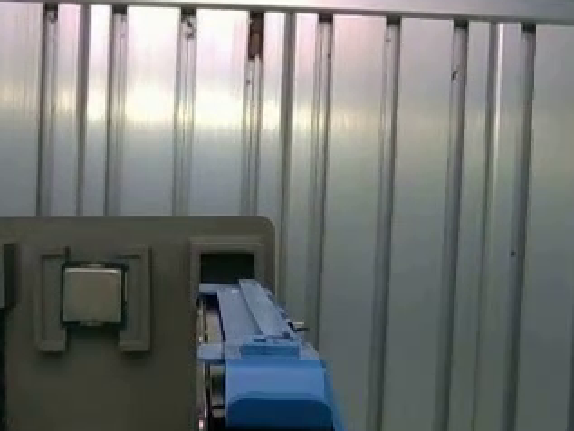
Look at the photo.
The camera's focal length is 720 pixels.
* **the processor chip seen at 93,297 to the surface at 411,205 dist:** 19 cm
* **the table seen at 544,326 depth:** 44 cm
* **the processor chip seen at 93,297 camera range:** 39 cm
* **the surface at 100,245 depth:** 40 cm
* **the surface at 551,408 distance to camera:** 44 cm
* **viewer distance to the surface at 297,120:** 43 cm
